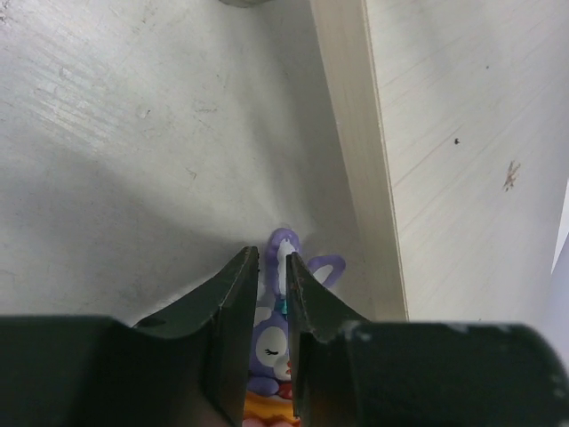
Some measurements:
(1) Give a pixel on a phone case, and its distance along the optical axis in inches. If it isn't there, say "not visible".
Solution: not visible
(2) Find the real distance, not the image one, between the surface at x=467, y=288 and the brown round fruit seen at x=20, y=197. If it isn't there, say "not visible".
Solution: not visible
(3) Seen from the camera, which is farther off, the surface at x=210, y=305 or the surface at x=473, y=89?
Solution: the surface at x=473, y=89
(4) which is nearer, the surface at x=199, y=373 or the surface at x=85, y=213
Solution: the surface at x=199, y=373
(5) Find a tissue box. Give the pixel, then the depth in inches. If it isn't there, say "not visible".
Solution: not visible
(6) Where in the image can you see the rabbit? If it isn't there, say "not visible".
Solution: x=268, y=348
